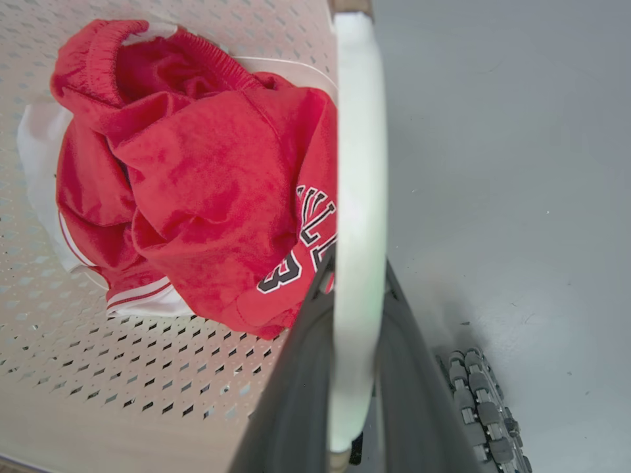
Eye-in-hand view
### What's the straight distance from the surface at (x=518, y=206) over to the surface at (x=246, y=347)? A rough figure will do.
around 38 centimeters

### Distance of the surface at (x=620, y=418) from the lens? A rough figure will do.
around 41 centimeters

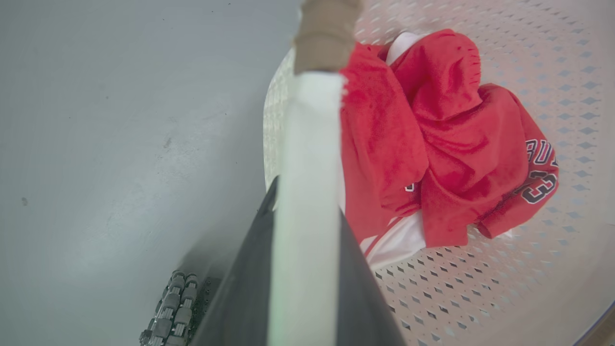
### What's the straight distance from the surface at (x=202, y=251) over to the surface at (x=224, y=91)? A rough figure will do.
around 30 centimeters

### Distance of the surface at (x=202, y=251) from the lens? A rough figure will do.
around 45 centimeters

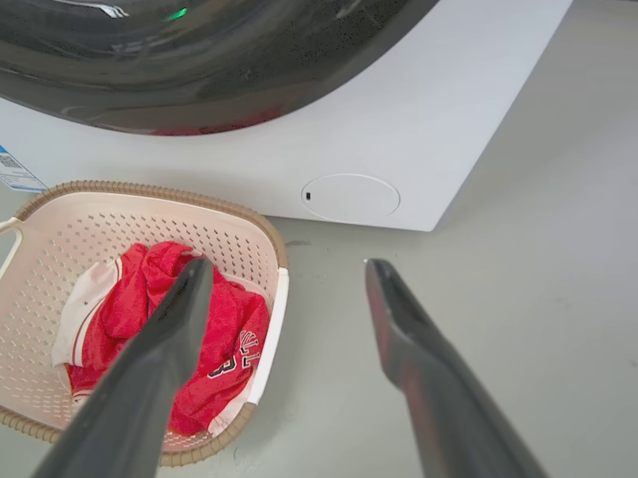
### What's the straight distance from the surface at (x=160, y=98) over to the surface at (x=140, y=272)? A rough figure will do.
around 23 centimeters

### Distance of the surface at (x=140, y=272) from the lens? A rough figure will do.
around 45 centimeters

